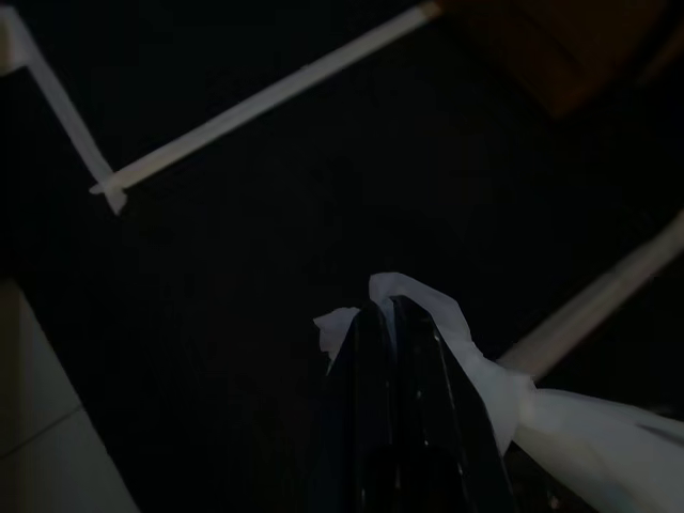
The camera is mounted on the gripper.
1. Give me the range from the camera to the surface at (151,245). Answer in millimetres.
It's 697 mm away.
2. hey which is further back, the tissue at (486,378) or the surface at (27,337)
The surface at (27,337) is further away.
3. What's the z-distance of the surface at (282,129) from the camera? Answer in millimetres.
759 mm.
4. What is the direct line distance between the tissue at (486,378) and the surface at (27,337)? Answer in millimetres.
approx 746 mm
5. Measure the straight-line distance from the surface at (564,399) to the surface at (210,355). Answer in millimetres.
About 604 mm.
